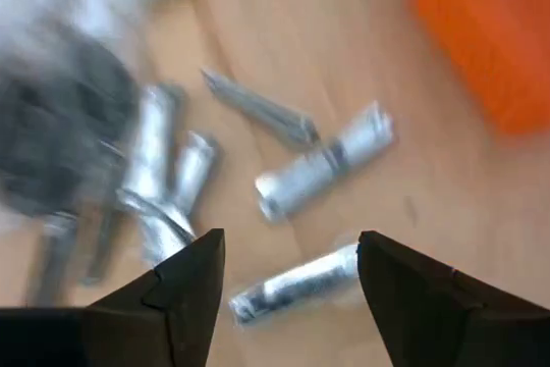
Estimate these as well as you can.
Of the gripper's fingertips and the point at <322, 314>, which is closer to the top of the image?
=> the gripper's fingertips
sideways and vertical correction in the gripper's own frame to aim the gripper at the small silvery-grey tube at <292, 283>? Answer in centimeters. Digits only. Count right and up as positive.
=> 0.7, -4.8
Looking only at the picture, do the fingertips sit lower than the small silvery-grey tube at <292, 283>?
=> no
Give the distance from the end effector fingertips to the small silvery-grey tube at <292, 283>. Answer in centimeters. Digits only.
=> 6.4
